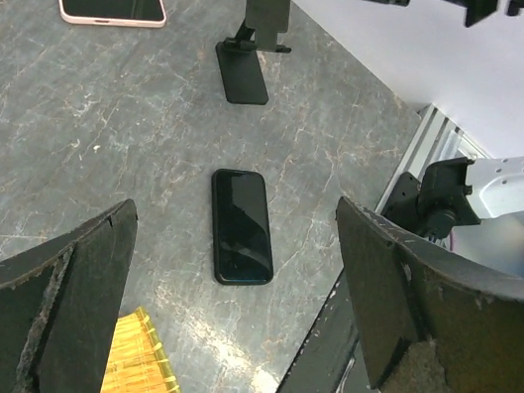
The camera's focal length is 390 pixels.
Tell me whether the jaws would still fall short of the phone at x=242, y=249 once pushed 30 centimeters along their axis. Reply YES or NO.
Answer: NO
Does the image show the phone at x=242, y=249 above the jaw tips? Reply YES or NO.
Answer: NO.
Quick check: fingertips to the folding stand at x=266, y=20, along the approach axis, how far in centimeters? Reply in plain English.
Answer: Roughly 41.0 centimeters ahead of the tips.
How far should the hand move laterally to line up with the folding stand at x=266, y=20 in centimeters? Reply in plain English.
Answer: It's 3.9 centimeters to the right.
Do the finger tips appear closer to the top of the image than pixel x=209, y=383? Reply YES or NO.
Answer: YES.
